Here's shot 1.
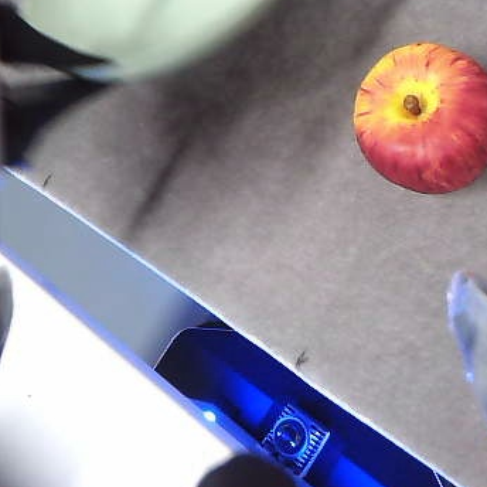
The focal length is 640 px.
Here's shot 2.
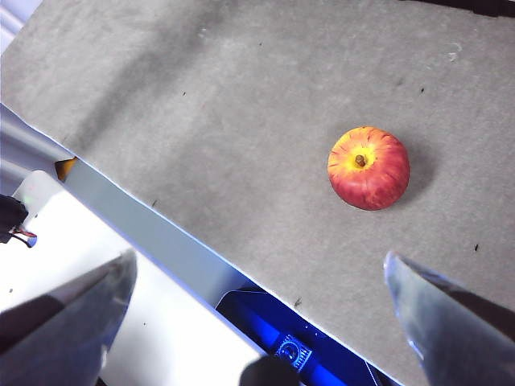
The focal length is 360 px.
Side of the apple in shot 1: right.
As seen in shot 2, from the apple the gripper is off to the left.
